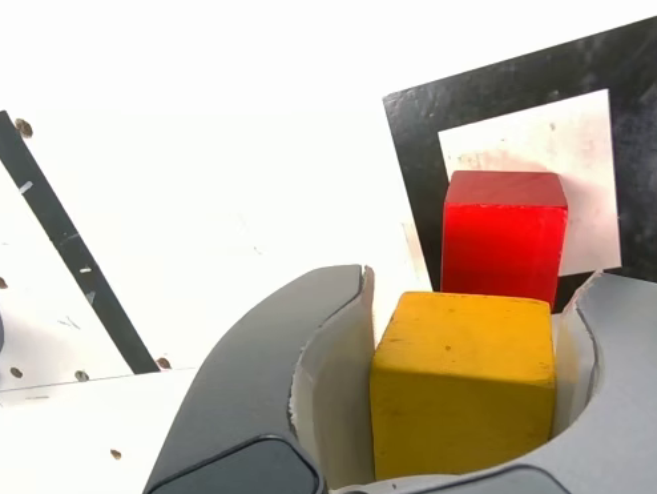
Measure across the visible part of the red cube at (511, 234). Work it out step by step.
Actual size ≈ 3.9 cm
Edge pixels: (443, 225), (563, 241)
Size in pixels = √((563 - 443)² + (241 - 225)²) = 121 px
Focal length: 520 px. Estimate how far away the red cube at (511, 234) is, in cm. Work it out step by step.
Depth = focal length × actual size / size in pixels = 520 × 3.9 / 121 = 16.8 cm
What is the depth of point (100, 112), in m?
0.227
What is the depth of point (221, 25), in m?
0.198
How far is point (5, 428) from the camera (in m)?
0.369
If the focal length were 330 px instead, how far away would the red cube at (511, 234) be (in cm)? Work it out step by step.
Depth = focal length × actual size / size in pixels = 330 × 3.9 / 121 = 10.6 cm
